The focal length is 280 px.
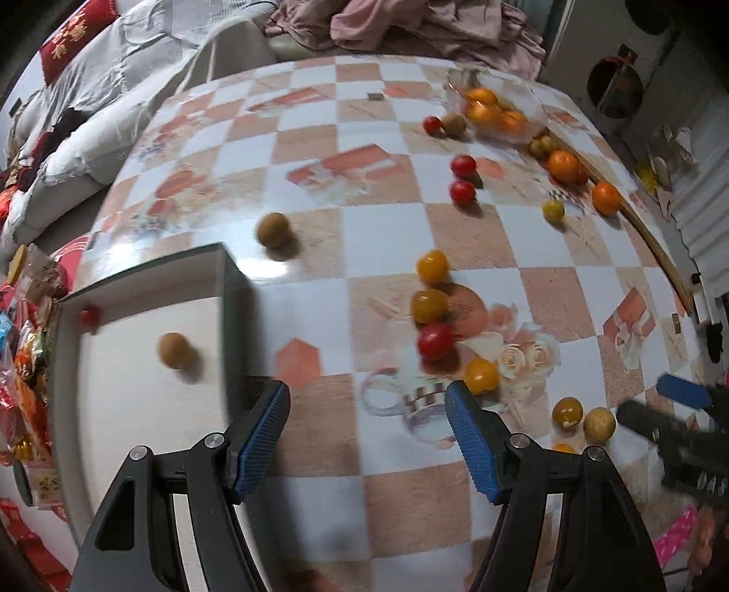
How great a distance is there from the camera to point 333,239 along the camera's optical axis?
0.201m

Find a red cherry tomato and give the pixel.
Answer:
(90, 314)

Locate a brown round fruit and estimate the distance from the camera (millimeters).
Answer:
(174, 349), 147 millimeters

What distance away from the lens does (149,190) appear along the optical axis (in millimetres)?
230

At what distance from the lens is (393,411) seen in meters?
0.161

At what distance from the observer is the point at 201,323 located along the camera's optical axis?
0.576 ft

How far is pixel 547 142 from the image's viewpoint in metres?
0.232

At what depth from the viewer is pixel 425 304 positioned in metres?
0.164

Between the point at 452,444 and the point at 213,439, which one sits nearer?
the point at 213,439

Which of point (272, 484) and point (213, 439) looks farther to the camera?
point (272, 484)

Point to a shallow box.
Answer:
(137, 410)

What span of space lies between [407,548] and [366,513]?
0.124ft

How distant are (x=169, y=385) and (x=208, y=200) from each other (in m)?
0.167

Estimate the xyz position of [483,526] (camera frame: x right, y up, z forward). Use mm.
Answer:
(76, -141, 132)

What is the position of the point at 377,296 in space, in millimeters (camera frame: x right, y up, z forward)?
(6, 9, 186)

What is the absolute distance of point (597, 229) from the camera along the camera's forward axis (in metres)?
0.215

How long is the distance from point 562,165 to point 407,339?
0.254 meters

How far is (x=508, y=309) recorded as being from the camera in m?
0.184

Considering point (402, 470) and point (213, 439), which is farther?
point (402, 470)

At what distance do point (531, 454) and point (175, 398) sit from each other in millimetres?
202
